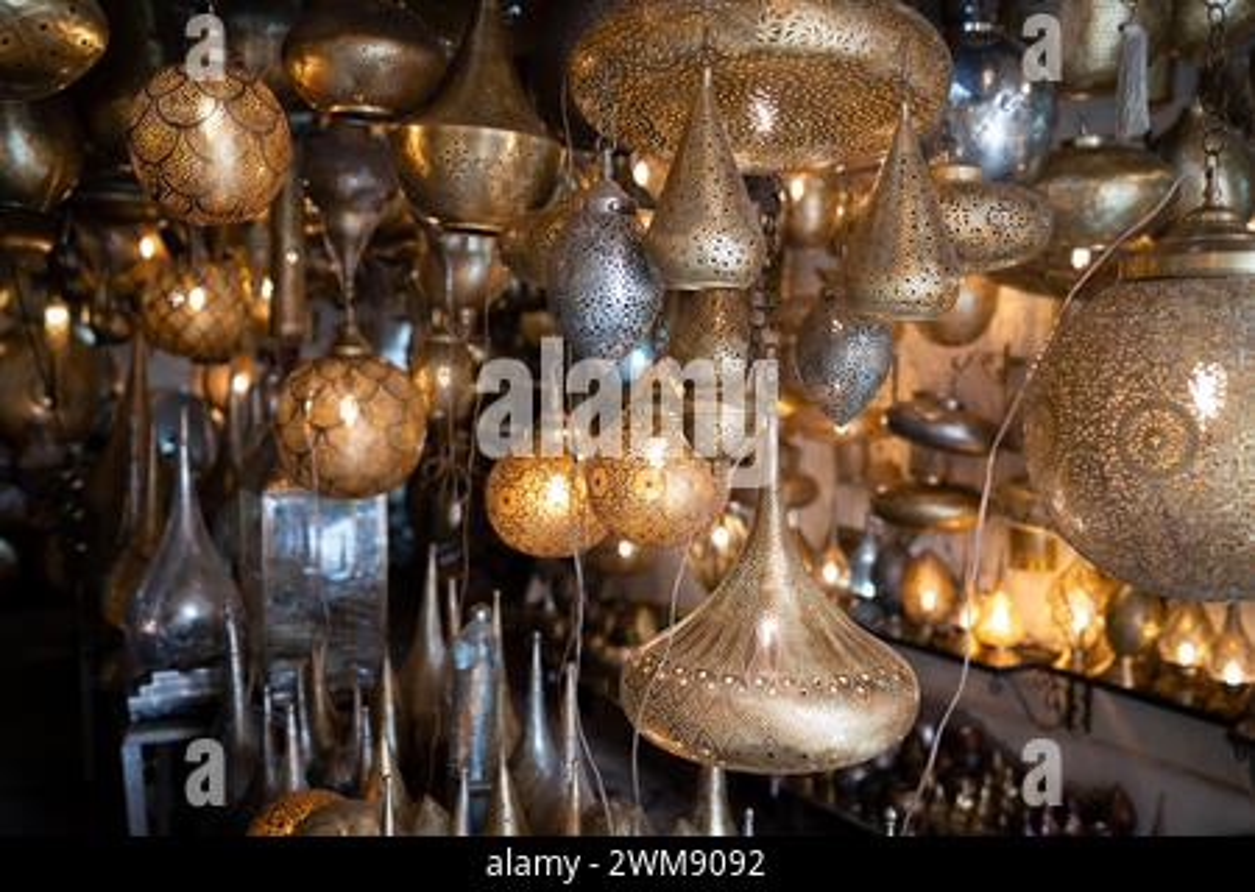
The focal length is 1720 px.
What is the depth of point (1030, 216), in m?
2.348
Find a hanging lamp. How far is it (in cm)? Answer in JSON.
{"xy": [771, 667], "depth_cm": 206.7}
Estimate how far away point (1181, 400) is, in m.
1.781
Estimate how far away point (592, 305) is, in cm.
218.0
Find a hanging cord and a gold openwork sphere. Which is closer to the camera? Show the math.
Hanging cord: pixel (985, 494), depth: about 196.5 cm
Gold openwork sphere: pixel (350, 422), depth: about 299.2 cm
Compare the depths: 196.5 < 299.2
Closer to the camera: hanging cord
